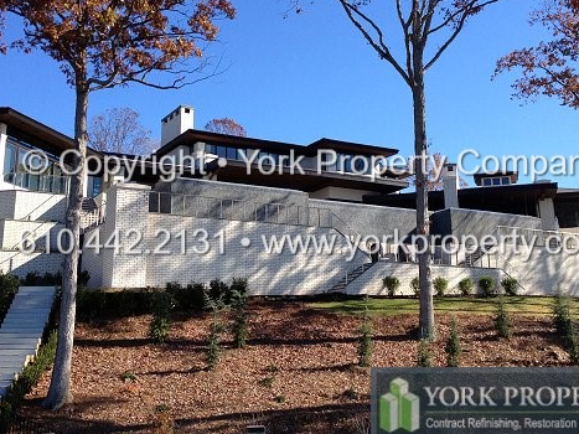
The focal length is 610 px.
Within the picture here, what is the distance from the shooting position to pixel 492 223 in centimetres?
2930

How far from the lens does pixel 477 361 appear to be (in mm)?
14187

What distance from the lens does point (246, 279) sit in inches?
811

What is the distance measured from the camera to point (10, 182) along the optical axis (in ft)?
86.4

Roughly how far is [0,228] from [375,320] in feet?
49.9

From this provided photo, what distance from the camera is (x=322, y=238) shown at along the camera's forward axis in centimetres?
2321

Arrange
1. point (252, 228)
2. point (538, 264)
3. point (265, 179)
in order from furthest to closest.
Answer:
point (265, 179)
point (538, 264)
point (252, 228)

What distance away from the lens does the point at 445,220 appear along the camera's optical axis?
28.4 metres

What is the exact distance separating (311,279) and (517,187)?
18834 mm

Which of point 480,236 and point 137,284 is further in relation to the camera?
point 480,236

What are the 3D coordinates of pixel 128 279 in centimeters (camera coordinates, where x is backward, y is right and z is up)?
(-1959, -510, -198)

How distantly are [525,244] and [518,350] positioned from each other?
44.0 feet

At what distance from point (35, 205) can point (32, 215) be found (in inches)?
19.2

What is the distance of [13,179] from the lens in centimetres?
2662

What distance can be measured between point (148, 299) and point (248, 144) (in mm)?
21998

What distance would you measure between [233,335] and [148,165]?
56.5 feet

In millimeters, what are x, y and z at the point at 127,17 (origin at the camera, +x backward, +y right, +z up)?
(-14805, -3927, 4821)

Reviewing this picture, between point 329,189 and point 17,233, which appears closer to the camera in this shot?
point 17,233

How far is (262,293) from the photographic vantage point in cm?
2134

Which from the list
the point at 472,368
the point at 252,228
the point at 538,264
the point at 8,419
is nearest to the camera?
the point at 8,419

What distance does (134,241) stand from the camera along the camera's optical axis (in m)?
19.8

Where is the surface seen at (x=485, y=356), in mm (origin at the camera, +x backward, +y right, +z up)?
(-14519, 4702, -3346)
